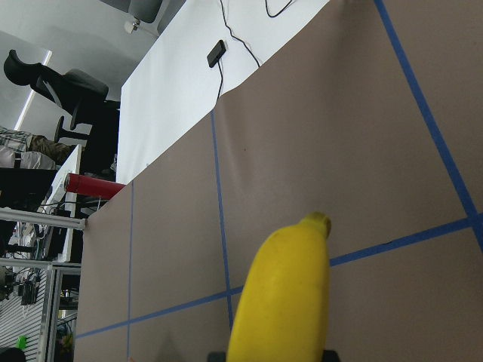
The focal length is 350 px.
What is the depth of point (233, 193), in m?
0.661
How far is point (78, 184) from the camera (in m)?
1.157
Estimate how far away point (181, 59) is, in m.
1.218
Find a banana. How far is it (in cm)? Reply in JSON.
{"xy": [281, 320], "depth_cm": 13.6}
